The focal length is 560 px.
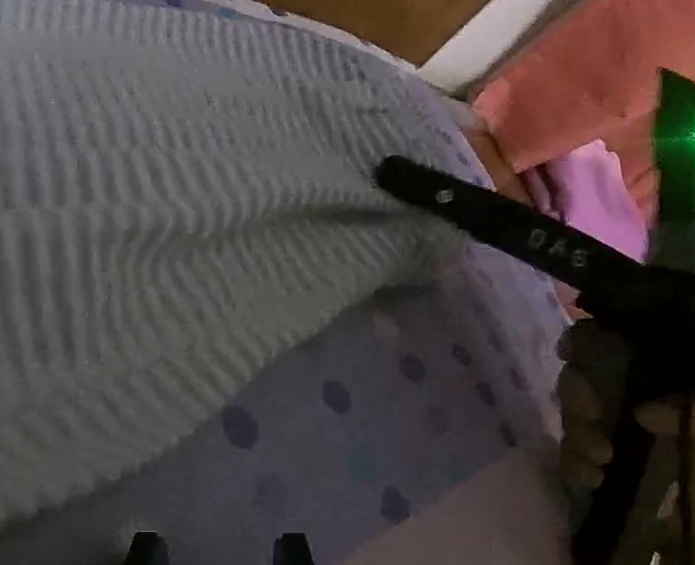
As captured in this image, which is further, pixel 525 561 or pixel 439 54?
pixel 439 54

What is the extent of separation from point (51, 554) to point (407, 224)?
0.599ft

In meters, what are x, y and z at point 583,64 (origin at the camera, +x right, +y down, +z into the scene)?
(0.233, -0.216, 0.482)

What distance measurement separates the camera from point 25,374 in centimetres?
10.6

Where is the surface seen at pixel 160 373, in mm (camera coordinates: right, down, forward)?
(-45, 22, 131)

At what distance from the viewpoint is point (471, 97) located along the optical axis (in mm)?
560

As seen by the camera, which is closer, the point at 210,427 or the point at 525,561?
the point at 210,427

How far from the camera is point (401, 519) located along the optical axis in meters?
0.167

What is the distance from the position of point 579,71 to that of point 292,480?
1.618ft

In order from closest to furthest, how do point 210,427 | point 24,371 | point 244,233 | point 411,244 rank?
point 24,371 < point 210,427 < point 244,233 < point 411,244

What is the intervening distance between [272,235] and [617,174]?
21.67 inches

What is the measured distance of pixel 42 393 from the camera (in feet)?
0.351

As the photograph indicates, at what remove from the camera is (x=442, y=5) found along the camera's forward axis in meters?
0.404

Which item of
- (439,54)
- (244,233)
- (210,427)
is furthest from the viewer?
(439,54)

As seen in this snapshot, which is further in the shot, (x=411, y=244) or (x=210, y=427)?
(x=411, y=244)

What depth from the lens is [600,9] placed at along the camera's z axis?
0.448 meters

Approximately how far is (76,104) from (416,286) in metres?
0.156

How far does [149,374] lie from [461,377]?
0.144m

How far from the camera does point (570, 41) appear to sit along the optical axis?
0.481 metres

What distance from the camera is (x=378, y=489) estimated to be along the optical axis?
167 millimetres

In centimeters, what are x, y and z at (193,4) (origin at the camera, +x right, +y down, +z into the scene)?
(-7.2, -15.3, 26.9)

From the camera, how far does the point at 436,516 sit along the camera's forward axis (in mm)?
179
